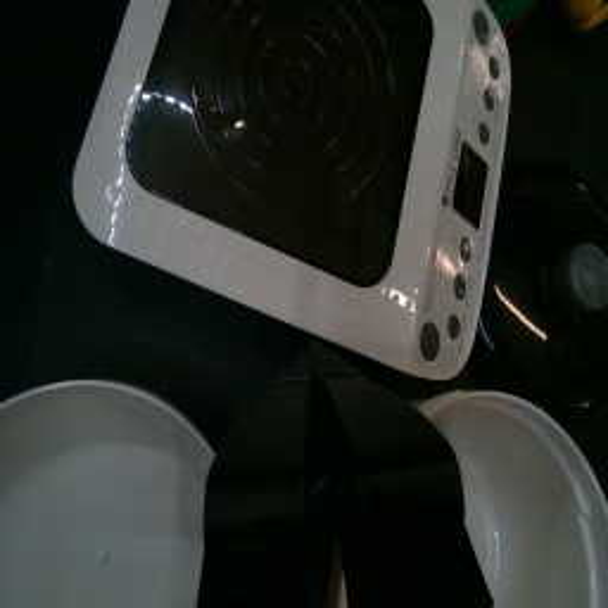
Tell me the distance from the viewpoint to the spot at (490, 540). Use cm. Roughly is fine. 18 cm.
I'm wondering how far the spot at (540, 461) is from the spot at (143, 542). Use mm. 173 mm.
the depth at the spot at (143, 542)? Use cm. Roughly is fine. 16 cm.
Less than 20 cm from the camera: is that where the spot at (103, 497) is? Yes.
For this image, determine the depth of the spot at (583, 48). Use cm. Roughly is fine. 24 cm.
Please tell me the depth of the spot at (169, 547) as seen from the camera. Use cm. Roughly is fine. 16 cm.
